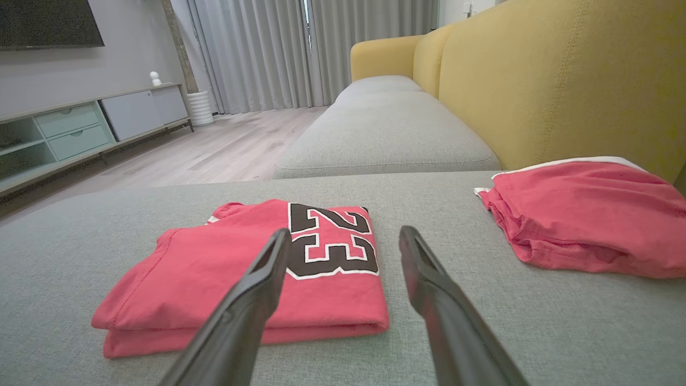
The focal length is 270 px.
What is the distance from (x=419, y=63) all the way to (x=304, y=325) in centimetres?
230.5

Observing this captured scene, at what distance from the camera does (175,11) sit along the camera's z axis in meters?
3.183

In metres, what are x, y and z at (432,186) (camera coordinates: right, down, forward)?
(0.128, -0.010, 0.390)

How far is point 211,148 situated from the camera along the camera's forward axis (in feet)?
7.278

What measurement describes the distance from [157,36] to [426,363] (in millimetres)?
3808

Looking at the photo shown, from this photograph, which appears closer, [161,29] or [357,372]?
[357,372]

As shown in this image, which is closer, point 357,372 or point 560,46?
point 357,372

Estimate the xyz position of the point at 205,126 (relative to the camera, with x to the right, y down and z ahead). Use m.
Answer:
(-1.596, -0.777, 3.173)

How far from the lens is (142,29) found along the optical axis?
270.7 cm

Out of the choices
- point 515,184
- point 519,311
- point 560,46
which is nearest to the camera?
point 519,311

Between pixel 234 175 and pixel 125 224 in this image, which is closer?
pixel 125 224

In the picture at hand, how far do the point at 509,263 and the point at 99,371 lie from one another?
1.105 ft

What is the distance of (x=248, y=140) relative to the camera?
2343 mm

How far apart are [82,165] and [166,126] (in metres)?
0.741

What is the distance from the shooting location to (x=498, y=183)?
0.332 m

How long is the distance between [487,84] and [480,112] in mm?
78

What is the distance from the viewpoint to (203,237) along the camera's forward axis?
25.3cm

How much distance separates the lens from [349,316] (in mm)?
176

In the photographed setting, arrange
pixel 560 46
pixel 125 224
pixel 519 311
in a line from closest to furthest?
pixel 519 311 → pixel 125 224 → pixel 560 46

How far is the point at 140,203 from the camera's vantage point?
1.402 feet

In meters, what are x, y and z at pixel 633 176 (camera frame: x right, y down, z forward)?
(0.302, -0.018, 0.270)

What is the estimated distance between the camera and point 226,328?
64mm

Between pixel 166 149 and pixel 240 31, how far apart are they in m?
1.965
